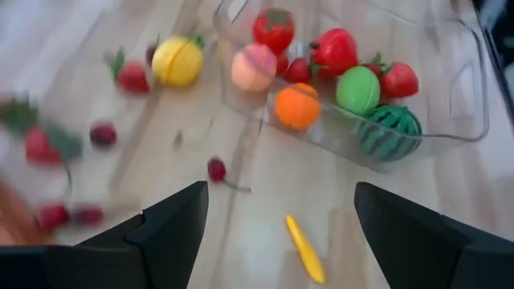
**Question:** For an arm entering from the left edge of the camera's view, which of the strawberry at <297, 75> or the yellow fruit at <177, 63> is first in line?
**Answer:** the yellow fruit

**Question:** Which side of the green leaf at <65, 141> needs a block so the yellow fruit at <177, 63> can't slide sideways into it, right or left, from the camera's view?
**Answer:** right

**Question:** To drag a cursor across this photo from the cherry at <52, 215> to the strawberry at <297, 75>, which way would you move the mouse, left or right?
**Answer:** right

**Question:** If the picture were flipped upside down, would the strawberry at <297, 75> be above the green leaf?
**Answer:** no

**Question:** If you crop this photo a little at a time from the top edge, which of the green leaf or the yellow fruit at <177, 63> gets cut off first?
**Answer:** the yellow fruit

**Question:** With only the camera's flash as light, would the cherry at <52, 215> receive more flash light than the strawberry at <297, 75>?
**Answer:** yes

